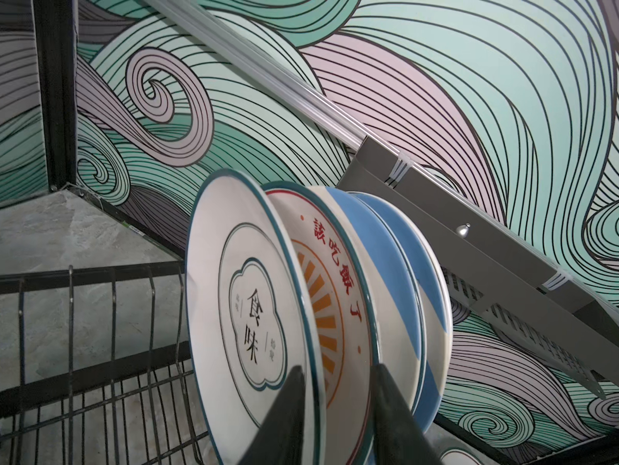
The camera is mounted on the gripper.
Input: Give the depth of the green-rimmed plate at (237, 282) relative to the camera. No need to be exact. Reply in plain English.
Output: The green-rimmed plate at (237, 282) sits 0.19 m from the camera.
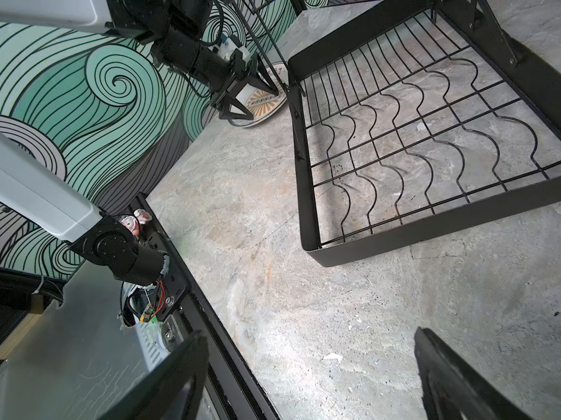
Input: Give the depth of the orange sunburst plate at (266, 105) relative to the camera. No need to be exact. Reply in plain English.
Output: The orange sunburst plate at (266, 105) sits 0.55 m from the camera.
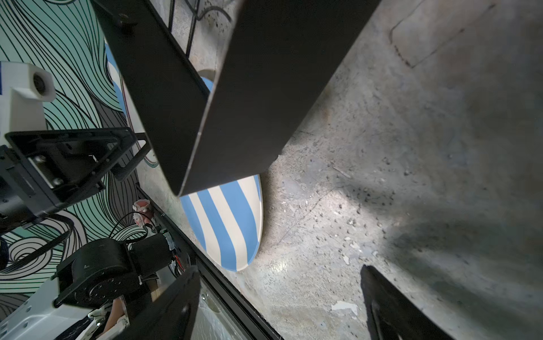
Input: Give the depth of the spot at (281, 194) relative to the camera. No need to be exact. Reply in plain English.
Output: The spot at (281, 194) sits 0.15 m from the camera.
